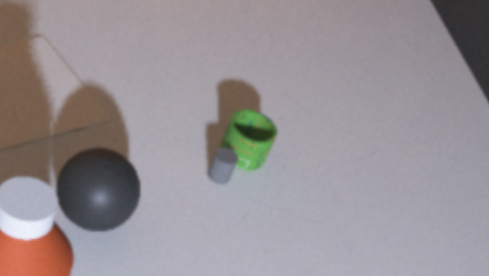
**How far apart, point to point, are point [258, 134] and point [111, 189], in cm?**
around 18.1 centimetres

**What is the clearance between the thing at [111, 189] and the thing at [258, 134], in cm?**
around 10.5 centimetres

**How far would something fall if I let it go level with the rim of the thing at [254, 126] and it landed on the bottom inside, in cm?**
around 2.6 centimetres

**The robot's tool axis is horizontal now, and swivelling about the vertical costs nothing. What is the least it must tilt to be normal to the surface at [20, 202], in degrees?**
around 90 degrees

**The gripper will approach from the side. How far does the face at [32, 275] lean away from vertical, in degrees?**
around 33 degrees

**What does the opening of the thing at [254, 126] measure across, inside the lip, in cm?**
around 3.3 centimetres

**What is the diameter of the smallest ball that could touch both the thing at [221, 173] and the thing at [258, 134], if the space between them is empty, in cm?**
around 0.9 centimetres

